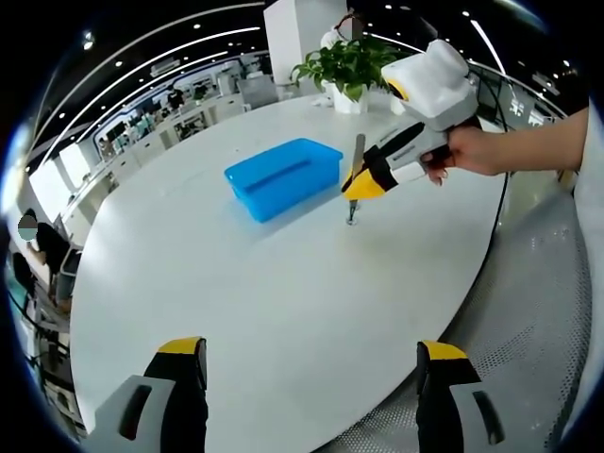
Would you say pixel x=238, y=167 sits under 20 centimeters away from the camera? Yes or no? No.
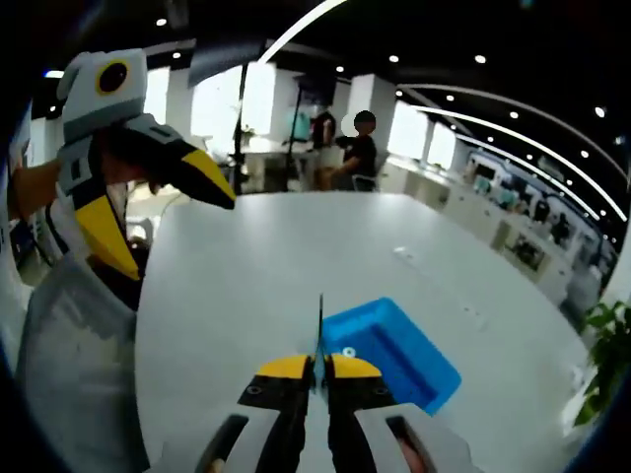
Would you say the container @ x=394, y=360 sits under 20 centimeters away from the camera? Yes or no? No.
